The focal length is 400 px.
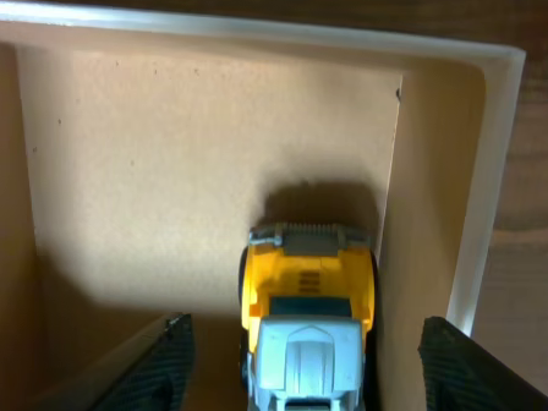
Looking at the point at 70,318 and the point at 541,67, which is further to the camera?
the point at 70,318

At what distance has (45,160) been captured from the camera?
0.205 m

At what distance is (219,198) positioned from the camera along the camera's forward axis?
0.204m

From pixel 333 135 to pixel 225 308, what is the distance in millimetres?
110

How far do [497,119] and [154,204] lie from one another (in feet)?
0.538

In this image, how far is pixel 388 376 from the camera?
6.70 inches

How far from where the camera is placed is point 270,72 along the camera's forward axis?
0.185 metres

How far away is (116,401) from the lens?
0.064 m

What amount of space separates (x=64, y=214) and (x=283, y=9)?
0.490 feet

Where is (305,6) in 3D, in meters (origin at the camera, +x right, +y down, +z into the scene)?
(0.014, -0.090, 0.178)

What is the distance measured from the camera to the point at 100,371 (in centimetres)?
7.1

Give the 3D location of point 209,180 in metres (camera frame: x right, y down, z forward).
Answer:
(-0.032, -0.013, 0.202)

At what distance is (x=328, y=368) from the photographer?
5.15 inches

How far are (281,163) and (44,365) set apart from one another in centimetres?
17.2

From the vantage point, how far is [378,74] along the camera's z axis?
7.07 inches

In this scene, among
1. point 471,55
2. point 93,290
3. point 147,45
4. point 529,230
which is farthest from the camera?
point 93,290

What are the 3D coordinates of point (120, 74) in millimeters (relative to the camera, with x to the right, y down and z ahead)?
(-72, -62, 191)

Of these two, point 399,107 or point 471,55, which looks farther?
point 399,107

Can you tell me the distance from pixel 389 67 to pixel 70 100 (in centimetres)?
15.1

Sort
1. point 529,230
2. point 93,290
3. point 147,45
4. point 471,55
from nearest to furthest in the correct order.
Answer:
point 471,55, point 147,45, point 529,230, point 93,290

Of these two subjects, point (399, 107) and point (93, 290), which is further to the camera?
point (93, 290)

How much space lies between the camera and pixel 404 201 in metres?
0.164

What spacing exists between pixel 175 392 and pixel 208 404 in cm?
16.0
